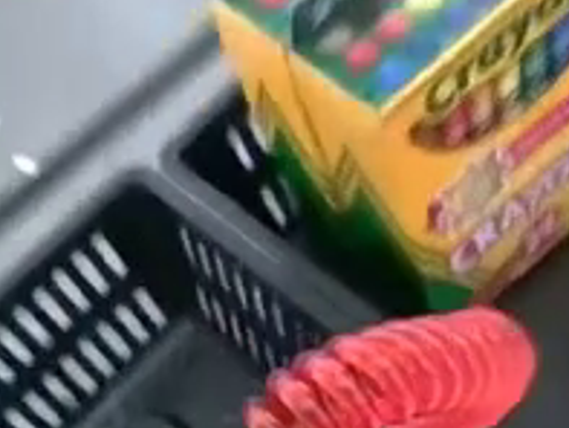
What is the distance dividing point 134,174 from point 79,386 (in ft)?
0.20

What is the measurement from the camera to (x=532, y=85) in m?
0.20

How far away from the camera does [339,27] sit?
7.46 inches

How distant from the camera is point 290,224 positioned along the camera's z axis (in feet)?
0.90

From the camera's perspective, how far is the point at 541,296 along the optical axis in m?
0.26

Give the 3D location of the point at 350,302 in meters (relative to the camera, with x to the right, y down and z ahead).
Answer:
(0.014, 0.020, 0.207)

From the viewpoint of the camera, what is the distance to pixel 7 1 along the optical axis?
2002mm

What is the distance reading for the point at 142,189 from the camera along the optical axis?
24.2 centimetres

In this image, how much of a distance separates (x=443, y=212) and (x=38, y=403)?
0.12 meters

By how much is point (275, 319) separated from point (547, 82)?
0.263ft

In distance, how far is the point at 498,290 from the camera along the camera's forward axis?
252 mm

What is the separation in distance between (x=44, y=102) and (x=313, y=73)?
1690 millimetres

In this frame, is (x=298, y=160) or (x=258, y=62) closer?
(x=258, y=62)

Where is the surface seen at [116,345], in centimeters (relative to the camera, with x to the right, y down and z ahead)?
(-4.8, 3.7, 26.1)

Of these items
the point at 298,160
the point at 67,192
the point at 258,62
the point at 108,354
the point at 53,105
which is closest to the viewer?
the point at 258,62

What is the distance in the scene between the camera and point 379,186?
201mm

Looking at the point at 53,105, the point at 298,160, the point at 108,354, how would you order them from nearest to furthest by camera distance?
the point at 298,160 → the point at 108,354 → the point at 53,105

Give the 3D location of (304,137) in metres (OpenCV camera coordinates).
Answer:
(0.004, -0.017, 0.218)

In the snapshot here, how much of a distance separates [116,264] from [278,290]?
0.188 feet

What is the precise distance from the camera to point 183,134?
24.9cm

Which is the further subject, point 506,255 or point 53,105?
point 53,105

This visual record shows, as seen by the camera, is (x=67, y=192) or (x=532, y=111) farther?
(x=67, y=192)

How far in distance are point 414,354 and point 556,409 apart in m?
0.15
